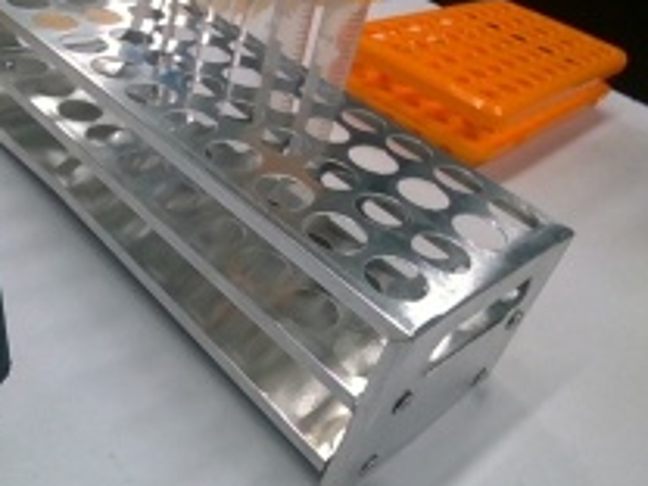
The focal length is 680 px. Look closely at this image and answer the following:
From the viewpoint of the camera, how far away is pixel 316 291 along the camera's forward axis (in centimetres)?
22.2

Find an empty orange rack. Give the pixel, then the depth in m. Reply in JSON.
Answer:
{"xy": [478, 54], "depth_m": 0.463}

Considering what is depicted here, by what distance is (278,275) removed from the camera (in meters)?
0.224

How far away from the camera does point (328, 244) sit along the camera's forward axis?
0.196 meters

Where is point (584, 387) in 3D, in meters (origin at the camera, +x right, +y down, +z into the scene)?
(0.108, 0.061, 0.294)

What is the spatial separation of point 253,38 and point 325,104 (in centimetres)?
6.5

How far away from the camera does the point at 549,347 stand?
0.310 meters

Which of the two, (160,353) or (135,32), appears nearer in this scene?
(160,353)

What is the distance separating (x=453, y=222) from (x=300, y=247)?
0.197 feet

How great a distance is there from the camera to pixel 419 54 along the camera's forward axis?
1.427ft

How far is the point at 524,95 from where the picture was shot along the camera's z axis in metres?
0.422

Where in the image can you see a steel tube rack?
(275, 247)

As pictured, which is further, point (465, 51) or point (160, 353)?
point (465, 51)

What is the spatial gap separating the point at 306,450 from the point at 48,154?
0.576 ft

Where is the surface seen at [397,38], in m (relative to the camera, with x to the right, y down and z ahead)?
(0.048, -0.135, 0.452)

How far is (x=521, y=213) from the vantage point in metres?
0.247

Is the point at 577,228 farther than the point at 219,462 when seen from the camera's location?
Yes

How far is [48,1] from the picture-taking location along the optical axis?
11.39 inches

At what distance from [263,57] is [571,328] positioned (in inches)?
7.43
